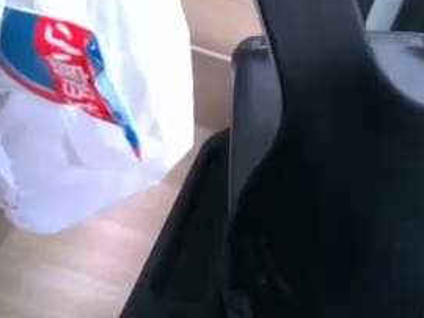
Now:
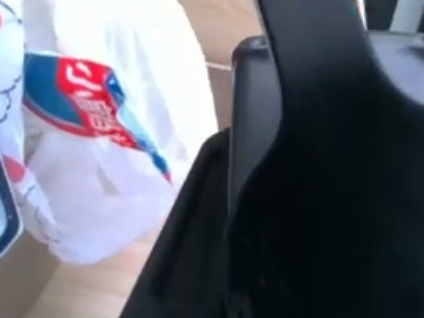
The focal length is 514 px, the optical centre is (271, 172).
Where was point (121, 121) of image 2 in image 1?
[99, 89]
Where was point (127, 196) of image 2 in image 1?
[93, 169]
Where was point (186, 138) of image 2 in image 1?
[160, 115]
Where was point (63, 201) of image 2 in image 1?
[25, 166]
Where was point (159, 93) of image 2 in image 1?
[139, 65]
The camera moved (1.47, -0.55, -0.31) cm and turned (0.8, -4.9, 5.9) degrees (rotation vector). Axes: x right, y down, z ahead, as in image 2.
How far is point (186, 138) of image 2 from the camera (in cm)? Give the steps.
Match in image 1: (160, 115)
Lens distortion: small
Corrected for the turn = (160, 115) rotated by (-0.8, 4.9, -5.9) degrees = (201, 132)
Shift in x = 201 - 186 = 15 px
Pixels from centre = 201 - 271 = -70 px
Depth = (focal length × move right - pixels from centre × move ahead) / shift = (514 × 1.47 - (-70) × (-0.31)) / 15 = (755.58 - 21.7) / 15 = 733.88 / 15 = 48.9 cm
